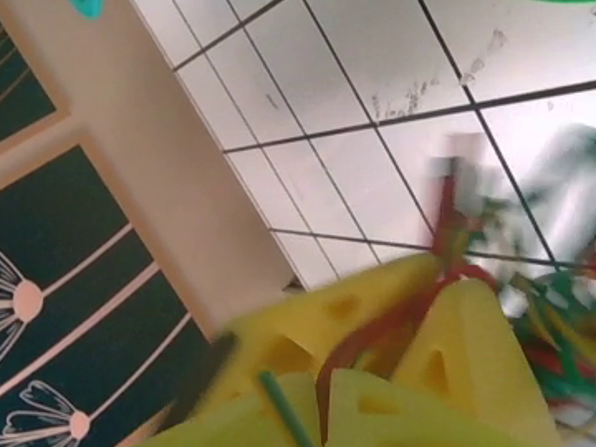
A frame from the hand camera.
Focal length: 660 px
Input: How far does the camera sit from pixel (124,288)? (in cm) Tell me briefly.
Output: The distance between the lens and pixel (124,288) is 75.1 cm.
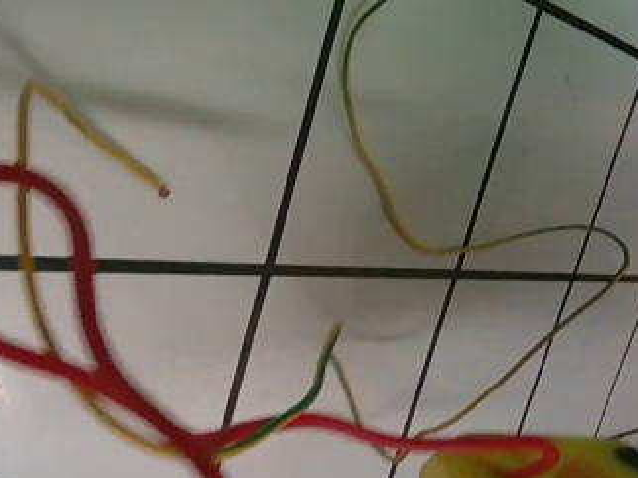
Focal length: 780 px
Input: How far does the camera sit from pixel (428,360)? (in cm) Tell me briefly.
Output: The distance between the lens and pixel (428,360) is 30.6 cm.
